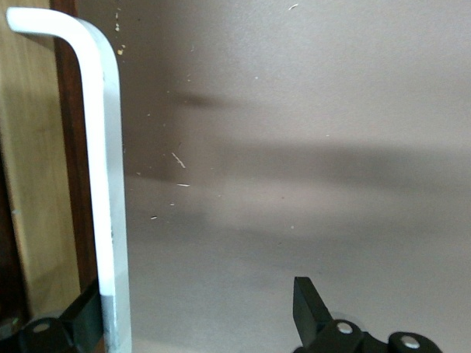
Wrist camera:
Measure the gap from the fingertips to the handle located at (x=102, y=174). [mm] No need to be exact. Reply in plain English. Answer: Close to 87 millimetres.
